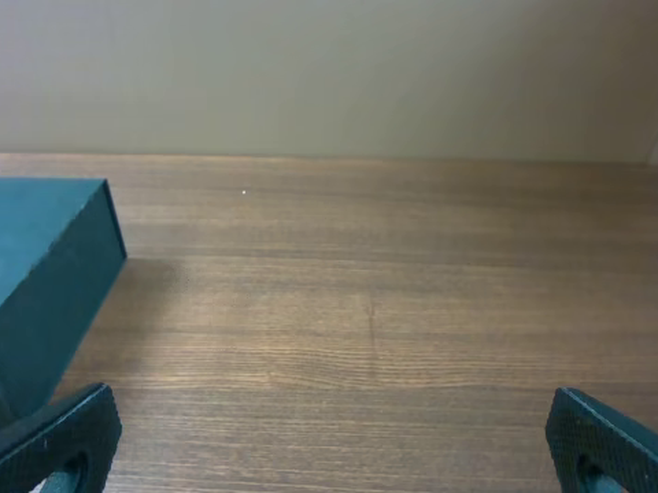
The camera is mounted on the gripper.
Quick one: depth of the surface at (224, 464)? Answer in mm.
It's roughly 257 mm from the lens.
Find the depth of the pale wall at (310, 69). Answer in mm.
557 mm, roughly.
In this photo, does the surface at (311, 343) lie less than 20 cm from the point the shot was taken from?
no
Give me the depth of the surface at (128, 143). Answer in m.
Estimated at 0.598 m.
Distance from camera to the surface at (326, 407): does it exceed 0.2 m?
yes
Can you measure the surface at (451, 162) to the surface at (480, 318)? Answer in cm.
Straight line: 31.8 cm.
